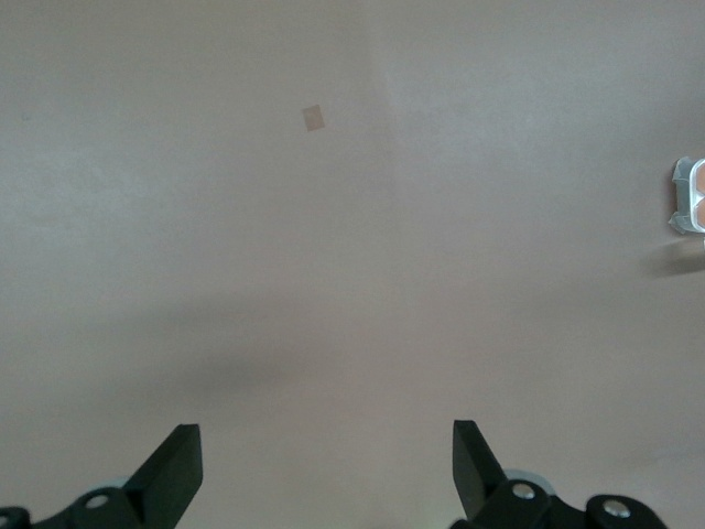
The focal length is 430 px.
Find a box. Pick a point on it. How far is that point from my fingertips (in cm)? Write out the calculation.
Where the fingertips would meet: at (329, 430), depth ≈ 16.4 cm
Box: at (687, 196), depth ≈ 56.5 cm
Forward = object depth − fingertip depth = 56.5 − 16.4 = 40.1 cm
Right of the fingertips ≈ 45.3 cm
Down from the fingertips ≈ -15.9 cm
Straight-line distance = √(forward² + right² + down²) = √(40.1² + 45.3² + (-15.9)²) = 62.6 cm
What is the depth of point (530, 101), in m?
0.565
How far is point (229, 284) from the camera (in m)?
0.594
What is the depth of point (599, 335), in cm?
61.7
